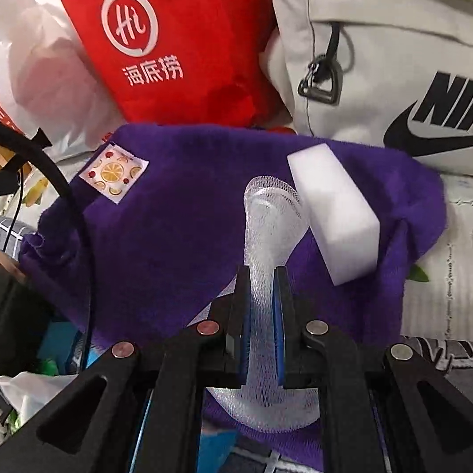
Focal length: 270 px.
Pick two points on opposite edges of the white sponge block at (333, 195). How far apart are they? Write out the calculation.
True size ≈ 9.0 cm
Edge pixels: (313, 146), (365, 274)
Size in pixels = √((365 - 313)² + (274 - 146)²) = 138 px
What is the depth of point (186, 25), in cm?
20.3
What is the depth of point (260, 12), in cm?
22.3
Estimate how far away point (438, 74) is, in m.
0.147
